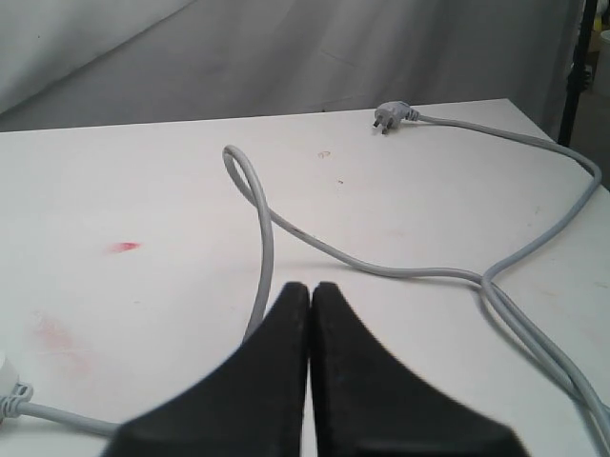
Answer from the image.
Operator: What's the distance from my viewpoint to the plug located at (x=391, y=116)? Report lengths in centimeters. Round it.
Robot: It's roughly 60 cm from the lens.
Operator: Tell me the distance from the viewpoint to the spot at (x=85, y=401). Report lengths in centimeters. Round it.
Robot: Its depth is about 31 cm.
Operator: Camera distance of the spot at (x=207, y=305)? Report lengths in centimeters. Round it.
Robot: The camera is 37 cm from the spot at (x=207, y=305).
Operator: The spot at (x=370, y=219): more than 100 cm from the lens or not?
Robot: No.
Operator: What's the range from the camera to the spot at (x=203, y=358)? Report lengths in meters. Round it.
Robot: Roughly 0.33 m from the viewpoint.
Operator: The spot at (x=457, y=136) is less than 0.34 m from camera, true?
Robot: No.
